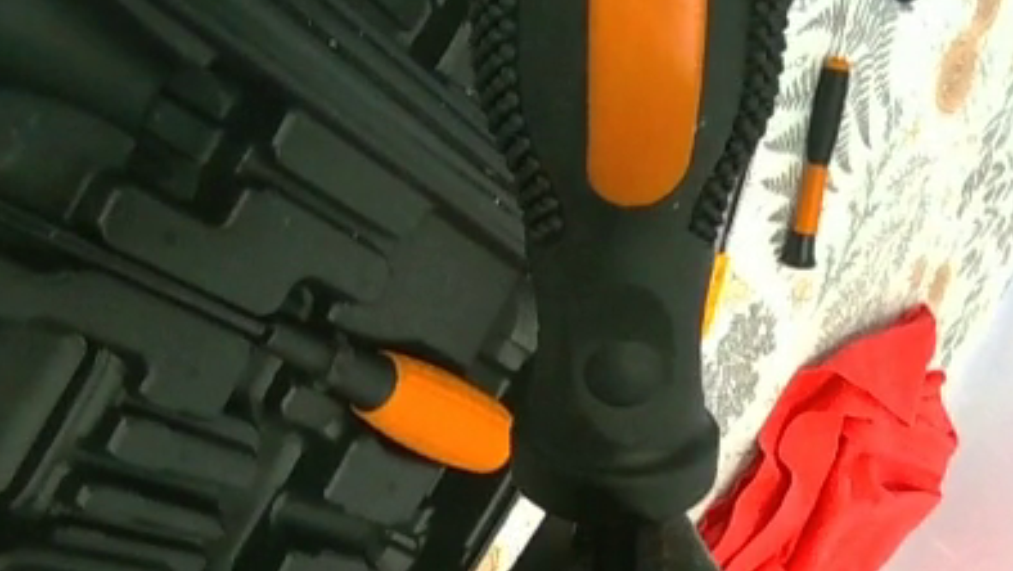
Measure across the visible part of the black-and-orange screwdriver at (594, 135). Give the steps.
Physical size ≈ 2.4 cm
Endpoints: (494, 135), (759, 135)
Apparent size = 759 − 494 = 265 px
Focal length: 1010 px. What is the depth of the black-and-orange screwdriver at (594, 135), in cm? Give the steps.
Depth = focal length × physical size ÷ apparent size = 1010 × 2.4 ÷ 265 = 9.1 cm
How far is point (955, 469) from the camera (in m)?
0.72
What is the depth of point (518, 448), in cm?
11.6
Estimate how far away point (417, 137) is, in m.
0.26
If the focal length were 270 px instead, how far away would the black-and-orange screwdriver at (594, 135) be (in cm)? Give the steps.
Depth = focal length × physical size ÷ apparent size = 270 × 2.4 ÷ 265 = 2.4 cm
